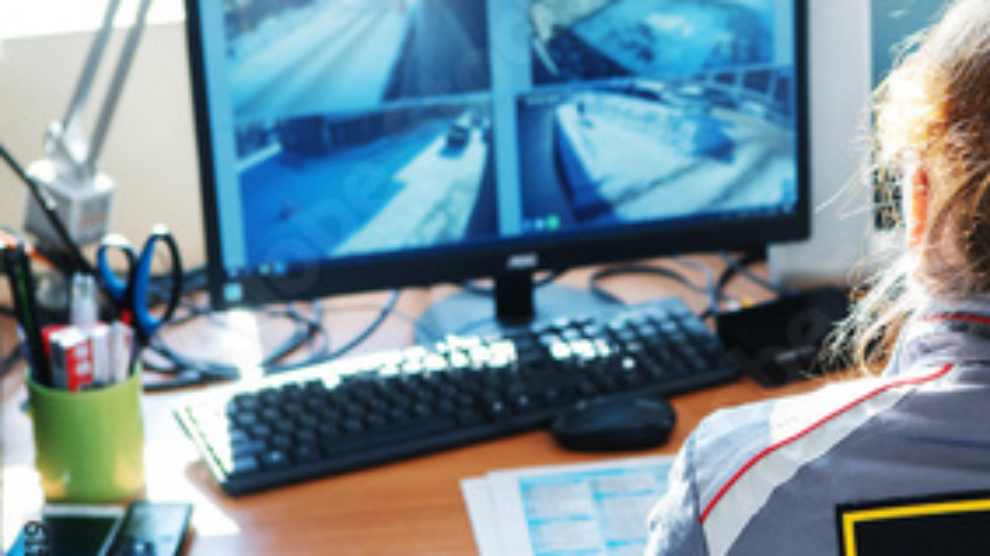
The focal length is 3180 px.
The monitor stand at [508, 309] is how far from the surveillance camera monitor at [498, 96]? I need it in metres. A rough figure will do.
I get 0.2m.
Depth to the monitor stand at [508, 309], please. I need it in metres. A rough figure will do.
The monitor stand at [508, 309] sits about 2.4m away.
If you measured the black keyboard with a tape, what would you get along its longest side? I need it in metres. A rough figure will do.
It's 0.4m long.
